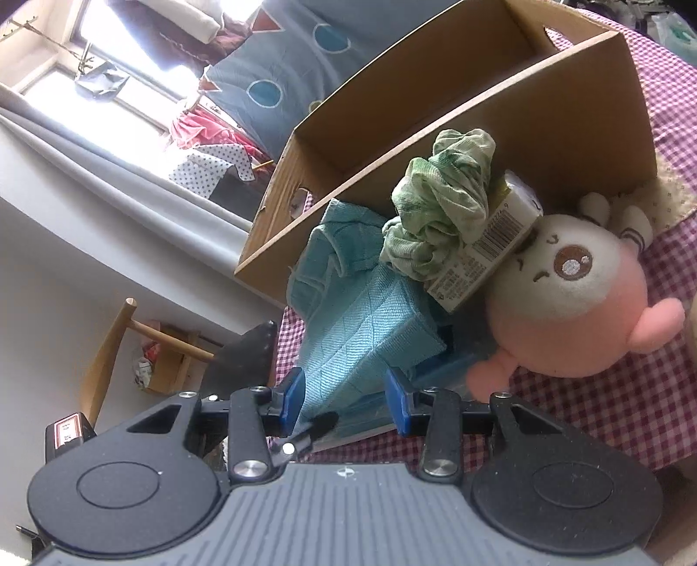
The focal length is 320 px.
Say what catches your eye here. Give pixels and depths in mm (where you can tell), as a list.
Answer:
- cardboard box [479,87]
- barcoded soap pack [484,252]: 141 mm
- wooden chair [107,355]: 643 mm
- pink checked table [610,418]: 125 mm

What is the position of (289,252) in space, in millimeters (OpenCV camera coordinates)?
(-48, -39, 265)

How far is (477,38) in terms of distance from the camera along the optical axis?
10.89 inches

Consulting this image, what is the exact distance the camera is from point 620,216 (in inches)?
6.24

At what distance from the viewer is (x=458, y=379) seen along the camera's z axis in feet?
0.65

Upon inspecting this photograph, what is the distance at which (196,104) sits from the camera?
1.70 meters

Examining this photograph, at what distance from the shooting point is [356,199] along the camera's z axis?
0.683 ft

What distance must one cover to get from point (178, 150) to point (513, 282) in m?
2.28

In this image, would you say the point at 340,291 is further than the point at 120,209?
No

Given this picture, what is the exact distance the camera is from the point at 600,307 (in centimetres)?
10.9

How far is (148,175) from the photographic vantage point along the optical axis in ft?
3.39

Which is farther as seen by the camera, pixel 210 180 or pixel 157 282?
pixel 210 180

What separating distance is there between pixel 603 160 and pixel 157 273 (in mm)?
1273

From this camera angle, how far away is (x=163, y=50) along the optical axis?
884 mm

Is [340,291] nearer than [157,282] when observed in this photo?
Yes

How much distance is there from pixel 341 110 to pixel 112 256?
1.02 metres

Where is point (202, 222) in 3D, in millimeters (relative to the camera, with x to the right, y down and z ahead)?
(-559, -299, 1152)

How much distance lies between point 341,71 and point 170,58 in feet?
2.94
